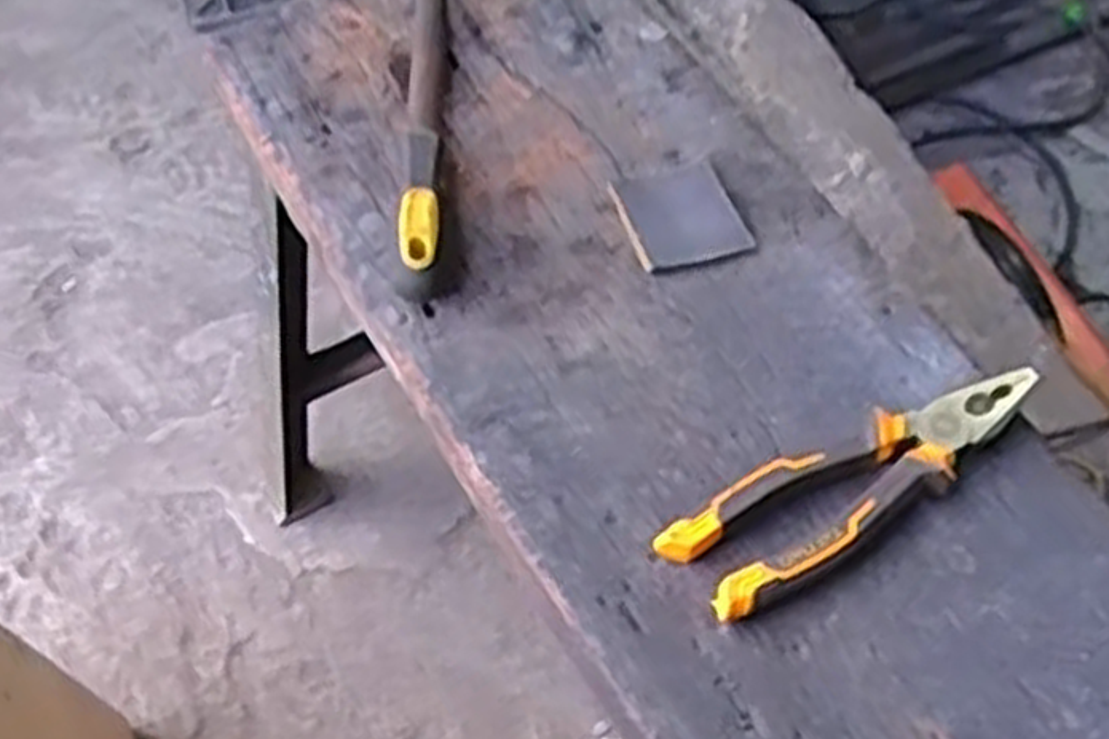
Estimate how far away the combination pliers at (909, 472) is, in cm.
55.9
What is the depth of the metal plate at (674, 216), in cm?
64.8
